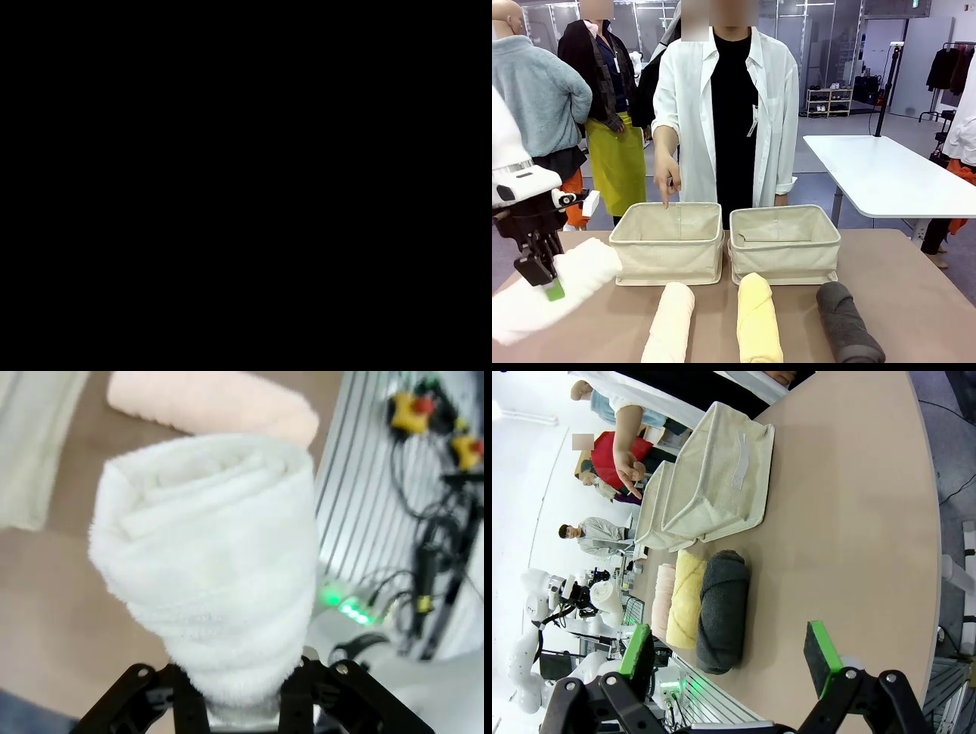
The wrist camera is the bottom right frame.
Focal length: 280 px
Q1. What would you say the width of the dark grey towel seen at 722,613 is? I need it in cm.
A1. 8.0 centimeters.

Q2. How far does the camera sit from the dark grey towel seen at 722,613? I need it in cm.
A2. 44.7 centimeters.

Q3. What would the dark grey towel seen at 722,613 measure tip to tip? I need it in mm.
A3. 221 millimeters.

